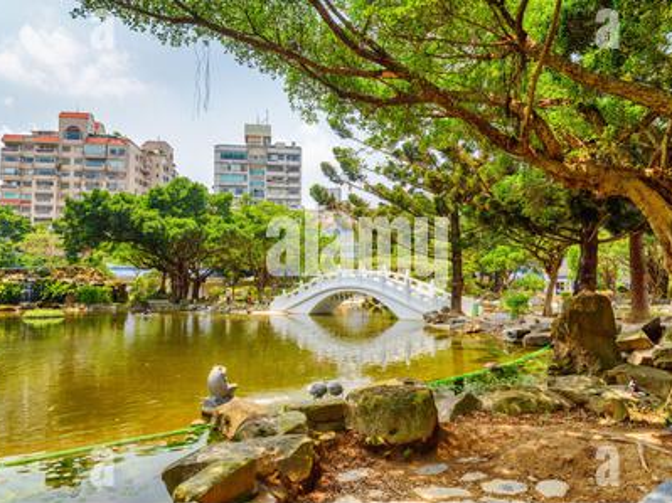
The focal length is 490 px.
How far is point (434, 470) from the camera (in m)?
3.264
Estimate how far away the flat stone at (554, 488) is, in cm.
285.9
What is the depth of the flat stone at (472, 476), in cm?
311.3
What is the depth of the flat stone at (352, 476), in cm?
318.8
